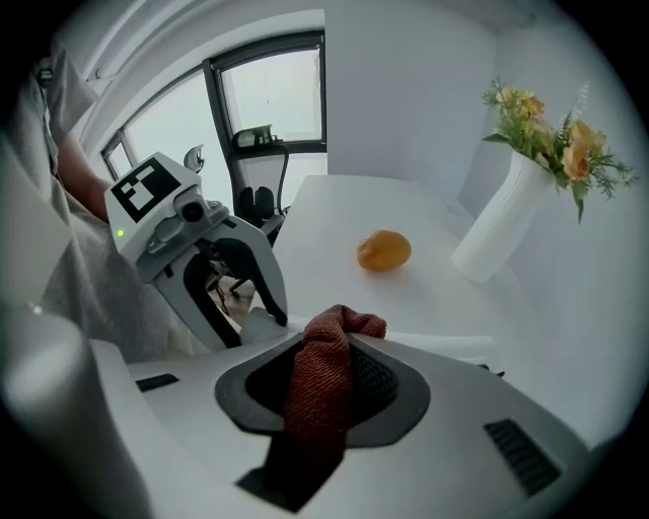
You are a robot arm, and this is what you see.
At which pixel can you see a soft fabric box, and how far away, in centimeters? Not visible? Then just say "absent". absent
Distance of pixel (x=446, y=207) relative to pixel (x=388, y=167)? 68.8 centimeters
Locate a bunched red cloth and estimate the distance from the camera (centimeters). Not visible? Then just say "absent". (x=322, y=390), 7.0 centimeters
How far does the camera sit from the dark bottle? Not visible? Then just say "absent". absent
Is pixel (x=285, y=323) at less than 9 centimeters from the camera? nope
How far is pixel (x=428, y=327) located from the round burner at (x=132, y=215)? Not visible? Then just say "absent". absent
